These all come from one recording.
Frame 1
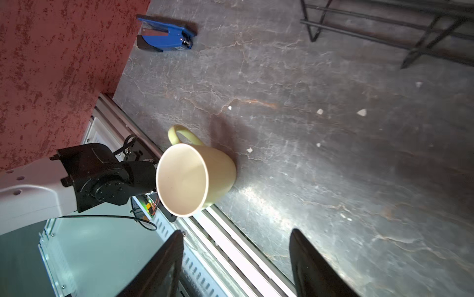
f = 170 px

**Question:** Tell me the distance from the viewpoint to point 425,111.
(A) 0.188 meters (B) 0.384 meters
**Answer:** A

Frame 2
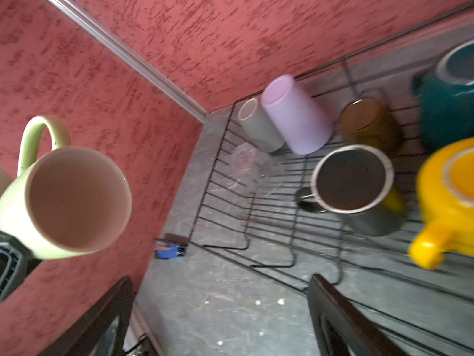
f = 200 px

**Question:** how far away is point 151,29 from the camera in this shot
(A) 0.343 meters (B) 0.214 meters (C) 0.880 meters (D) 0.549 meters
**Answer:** D

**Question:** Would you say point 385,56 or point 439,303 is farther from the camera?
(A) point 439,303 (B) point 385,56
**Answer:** B

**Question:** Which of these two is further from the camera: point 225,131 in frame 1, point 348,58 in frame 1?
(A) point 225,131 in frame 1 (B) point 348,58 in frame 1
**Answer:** A

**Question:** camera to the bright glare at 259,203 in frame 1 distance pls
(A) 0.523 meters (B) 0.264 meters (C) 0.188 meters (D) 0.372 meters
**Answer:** B

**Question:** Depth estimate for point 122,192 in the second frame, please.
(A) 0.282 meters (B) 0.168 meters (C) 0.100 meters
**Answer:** B

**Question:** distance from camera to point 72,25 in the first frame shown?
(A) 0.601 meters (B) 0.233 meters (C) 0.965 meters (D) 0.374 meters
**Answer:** D

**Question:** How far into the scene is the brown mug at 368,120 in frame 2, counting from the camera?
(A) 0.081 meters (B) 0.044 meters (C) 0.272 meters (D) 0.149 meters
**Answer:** C

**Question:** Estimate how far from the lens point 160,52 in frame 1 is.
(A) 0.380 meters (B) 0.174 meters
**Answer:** A

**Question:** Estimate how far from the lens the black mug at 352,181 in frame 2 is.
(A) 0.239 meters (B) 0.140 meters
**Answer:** A

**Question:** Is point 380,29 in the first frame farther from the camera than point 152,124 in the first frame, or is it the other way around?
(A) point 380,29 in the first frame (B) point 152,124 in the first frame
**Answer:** B

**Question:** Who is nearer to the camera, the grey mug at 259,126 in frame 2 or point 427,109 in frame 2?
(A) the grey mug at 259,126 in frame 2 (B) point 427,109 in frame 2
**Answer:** B

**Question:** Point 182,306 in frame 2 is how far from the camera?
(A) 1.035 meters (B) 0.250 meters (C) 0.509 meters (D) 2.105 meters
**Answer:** C

